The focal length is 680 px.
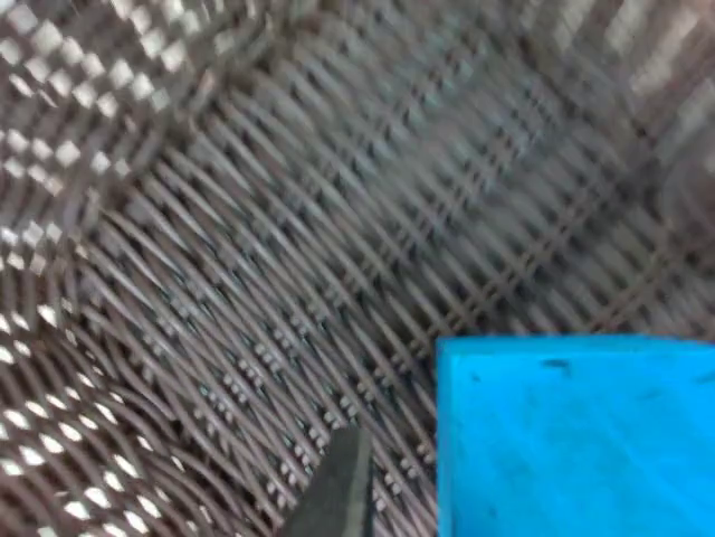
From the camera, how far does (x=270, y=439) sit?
0.552ft

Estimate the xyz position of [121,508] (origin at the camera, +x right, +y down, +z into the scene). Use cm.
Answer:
(-5.2, 4.9, 15.3)

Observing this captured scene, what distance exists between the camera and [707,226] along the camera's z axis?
154 mm

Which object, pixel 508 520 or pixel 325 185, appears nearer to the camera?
pixel 508 520

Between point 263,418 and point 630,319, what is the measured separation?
9.2 cm

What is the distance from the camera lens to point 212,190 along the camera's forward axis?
168 millimetres

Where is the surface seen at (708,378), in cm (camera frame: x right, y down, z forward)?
(5.8, 1.5, 11.4)

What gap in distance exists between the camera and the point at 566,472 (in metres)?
0.115

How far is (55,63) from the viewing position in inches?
5.60

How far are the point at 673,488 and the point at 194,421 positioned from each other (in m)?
0.108

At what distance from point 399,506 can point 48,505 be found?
3.08 inches

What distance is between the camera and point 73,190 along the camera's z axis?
0.163 m

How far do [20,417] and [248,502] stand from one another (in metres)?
0.056

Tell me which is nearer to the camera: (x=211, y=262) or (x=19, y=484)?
(x=19, y=484)

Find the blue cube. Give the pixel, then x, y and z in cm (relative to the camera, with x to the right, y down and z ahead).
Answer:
(575, 437), at (3.7, 2.5, 11.5)

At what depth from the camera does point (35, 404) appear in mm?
154

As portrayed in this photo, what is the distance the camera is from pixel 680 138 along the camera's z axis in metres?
0.146
